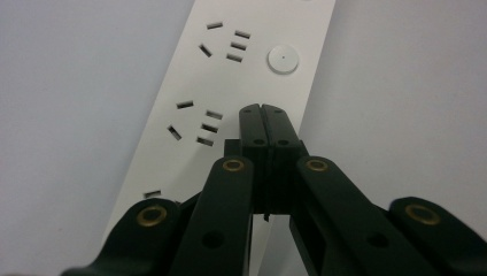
### What would you say the width of the round button seen at column 283, row 58 is, in cm?
1.5cm.

